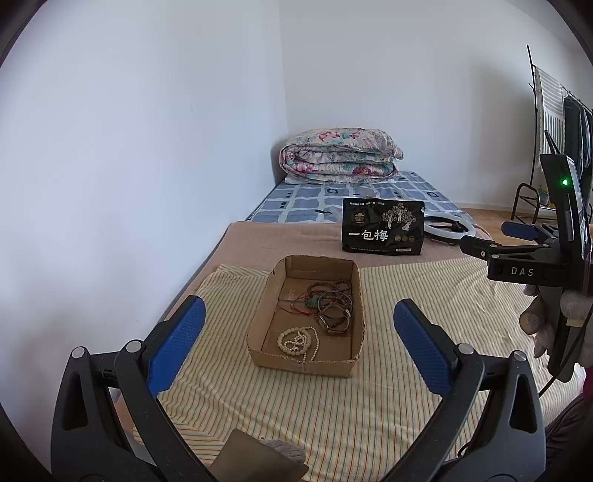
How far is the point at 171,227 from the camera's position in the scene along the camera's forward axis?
492 mm

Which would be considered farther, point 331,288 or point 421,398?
point 331,288

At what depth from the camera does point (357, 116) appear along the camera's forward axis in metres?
1.56

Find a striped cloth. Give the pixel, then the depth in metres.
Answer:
[407,370], 0.291 metres

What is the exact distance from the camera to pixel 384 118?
5.017 feet

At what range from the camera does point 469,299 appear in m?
0.40

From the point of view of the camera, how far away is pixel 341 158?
1.28m

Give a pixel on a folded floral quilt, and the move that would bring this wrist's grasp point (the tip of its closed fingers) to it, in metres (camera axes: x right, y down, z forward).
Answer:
(341, 155), offset (0.262, -0.494, 1.147)

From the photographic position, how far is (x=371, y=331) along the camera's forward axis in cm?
37.9

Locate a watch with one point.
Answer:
(335, 320)

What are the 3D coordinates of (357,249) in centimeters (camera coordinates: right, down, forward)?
(16.9, 4.4, 62.5)

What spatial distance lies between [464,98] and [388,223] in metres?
1.75

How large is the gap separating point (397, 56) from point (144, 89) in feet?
5.92

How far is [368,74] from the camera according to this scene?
54.35 inches

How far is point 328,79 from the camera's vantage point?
1.45 metres

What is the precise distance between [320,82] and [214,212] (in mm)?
1410

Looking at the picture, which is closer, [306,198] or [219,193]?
[219,193]

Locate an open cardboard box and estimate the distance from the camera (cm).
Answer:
(259, 319), 37.3 cm

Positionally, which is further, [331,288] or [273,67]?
[273,67]

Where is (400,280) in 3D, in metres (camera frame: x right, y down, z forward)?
(0.248, 0.111, 0.498)

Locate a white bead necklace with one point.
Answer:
[296, 341]

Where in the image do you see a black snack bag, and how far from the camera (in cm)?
[383,230], 59.7 cm

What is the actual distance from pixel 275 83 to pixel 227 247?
121.9 cm
